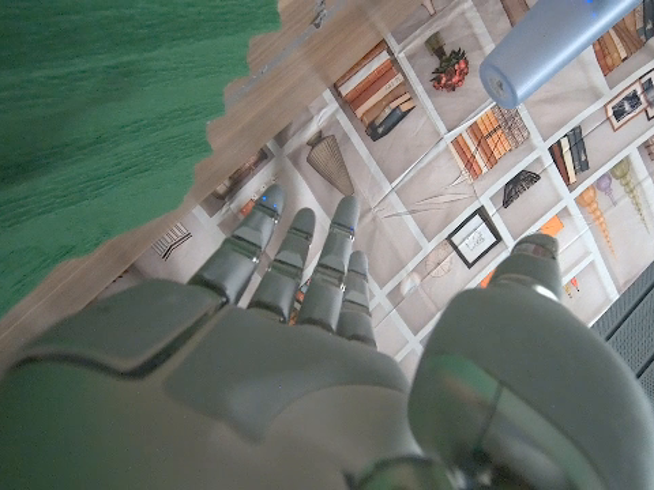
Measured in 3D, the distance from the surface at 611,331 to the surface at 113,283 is 196.8 centimetres.
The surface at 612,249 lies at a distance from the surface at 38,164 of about 105.6 centimetres.
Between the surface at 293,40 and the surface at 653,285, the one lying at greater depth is the surface at 653,285.
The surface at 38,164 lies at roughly 20.4 centimetres from the camera.
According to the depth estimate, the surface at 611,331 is 135.7 centimetres from the camera.
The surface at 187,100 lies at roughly 27.6 centimetres from the camera.
